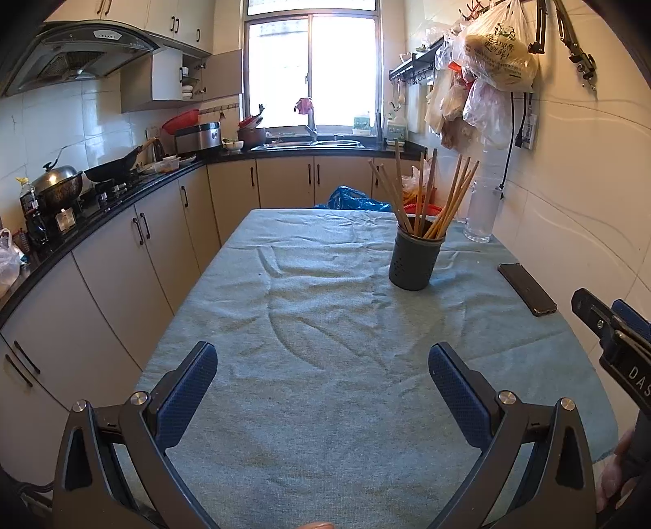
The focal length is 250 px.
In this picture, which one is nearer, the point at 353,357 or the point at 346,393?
the point at 346,393

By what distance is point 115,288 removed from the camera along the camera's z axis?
28.76 inches

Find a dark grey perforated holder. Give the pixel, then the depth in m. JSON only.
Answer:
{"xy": [413, 260], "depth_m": 0.368}

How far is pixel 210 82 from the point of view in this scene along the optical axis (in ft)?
4.877

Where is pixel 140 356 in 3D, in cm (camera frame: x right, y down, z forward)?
(-82.6, 38.2, 85.6)

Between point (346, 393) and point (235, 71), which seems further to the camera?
point (235, 71)

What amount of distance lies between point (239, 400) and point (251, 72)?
2.321m

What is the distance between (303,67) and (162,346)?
86.34 inches

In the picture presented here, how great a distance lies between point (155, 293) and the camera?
1007 millimetres

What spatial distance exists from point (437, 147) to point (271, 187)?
1055mm

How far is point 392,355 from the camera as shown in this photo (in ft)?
0.956

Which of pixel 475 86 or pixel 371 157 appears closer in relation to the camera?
pixel 475 86

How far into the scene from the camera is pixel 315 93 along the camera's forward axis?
1680 mm

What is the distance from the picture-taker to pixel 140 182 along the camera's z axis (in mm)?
978

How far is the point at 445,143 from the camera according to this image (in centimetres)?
97.9

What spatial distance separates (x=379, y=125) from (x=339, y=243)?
1.666 meters

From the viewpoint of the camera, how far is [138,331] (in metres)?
0.867

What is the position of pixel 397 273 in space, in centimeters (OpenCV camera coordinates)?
(12.1, 0.3, 39.8)

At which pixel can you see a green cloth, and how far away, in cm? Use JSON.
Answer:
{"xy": [326, 325], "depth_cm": 33.5}
